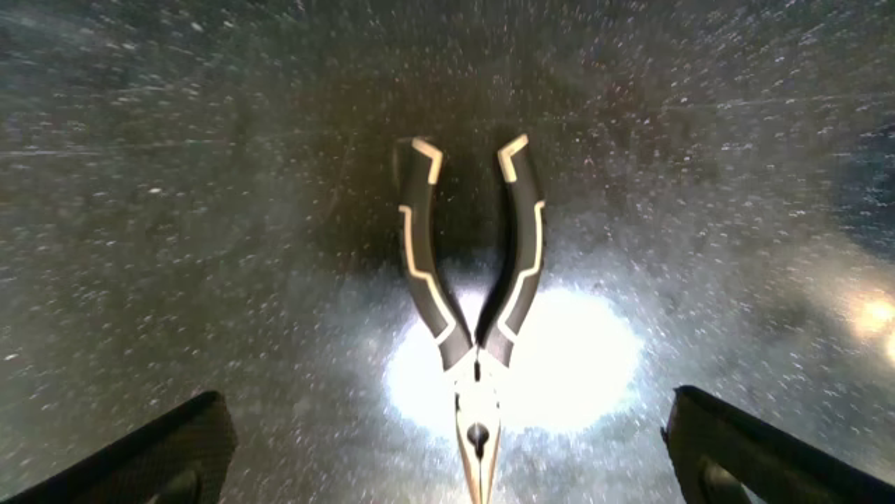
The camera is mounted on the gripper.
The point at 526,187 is 1.6 centimetres above the work surface.
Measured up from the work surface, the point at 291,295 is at 0.0 centimetres.
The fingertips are 10.0 centimetres off the work surface.
